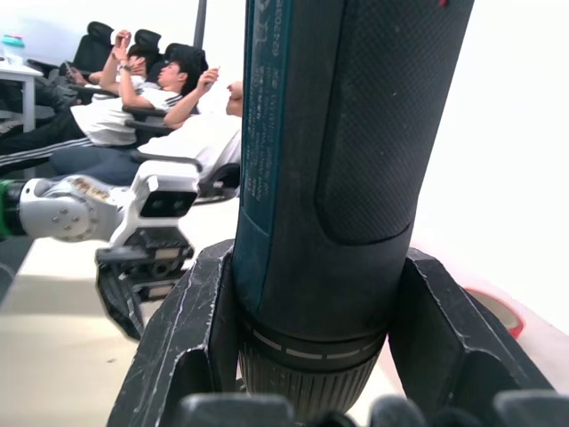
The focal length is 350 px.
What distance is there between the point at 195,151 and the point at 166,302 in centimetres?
127.2

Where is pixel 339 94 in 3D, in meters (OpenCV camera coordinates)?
(0.008, -0.018, 0.054)

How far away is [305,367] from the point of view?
7.4cm

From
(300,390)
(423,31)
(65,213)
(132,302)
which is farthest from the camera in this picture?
(65,213)

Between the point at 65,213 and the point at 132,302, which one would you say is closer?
the point at 132,302

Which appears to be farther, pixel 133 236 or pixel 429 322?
pixel 133 236

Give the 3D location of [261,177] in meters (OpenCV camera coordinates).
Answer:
(-0.005, -0.006, 0.063)

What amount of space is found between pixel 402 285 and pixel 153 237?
263 millimetres

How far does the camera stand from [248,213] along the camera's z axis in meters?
0.068

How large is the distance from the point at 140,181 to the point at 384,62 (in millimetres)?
274

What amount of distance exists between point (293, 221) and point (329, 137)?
0.016 metres

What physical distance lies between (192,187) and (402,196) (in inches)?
10.05

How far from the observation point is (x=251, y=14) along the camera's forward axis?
0.060m

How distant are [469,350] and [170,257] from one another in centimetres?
28.4

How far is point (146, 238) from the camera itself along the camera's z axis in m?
0.296

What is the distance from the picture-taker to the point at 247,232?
0.069 meters

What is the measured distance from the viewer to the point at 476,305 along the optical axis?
65 mm

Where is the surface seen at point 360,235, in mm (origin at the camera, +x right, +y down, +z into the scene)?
(13, 4, 63)

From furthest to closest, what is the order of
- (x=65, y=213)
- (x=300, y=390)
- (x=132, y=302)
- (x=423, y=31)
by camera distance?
(x=65, y=213) → (x=132, y=302) → (x=300, y=390) → (x=423, y=31)

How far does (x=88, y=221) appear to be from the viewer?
34.7cm

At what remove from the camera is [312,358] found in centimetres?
7.3

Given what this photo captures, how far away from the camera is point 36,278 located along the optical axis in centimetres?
39.2

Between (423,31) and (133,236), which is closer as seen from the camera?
(423,31)
